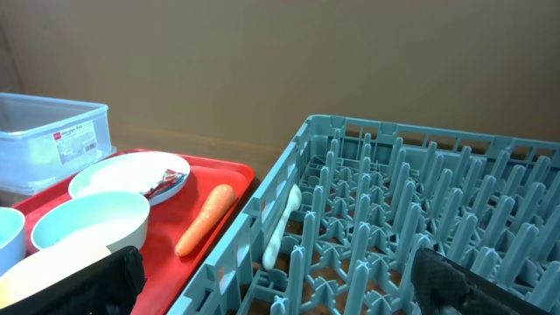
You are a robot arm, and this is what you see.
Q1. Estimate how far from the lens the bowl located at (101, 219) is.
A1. 0.376 m.

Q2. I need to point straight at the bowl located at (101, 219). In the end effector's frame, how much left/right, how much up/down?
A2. Left: 0.235 m; down: 0.161 m.

